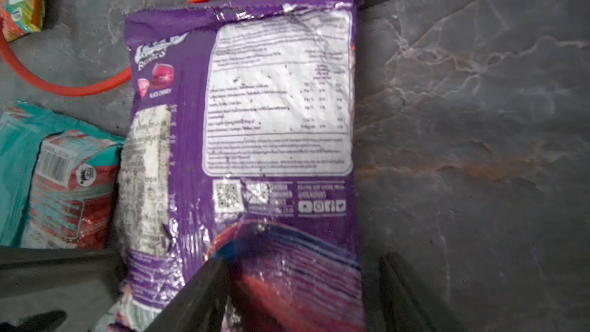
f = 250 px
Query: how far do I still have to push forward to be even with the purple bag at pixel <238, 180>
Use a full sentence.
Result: The remaining forward travel before the fingers are even with the purple bag at pixel <238, 180> is 1.5 centimeters.
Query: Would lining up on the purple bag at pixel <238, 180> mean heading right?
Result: No.
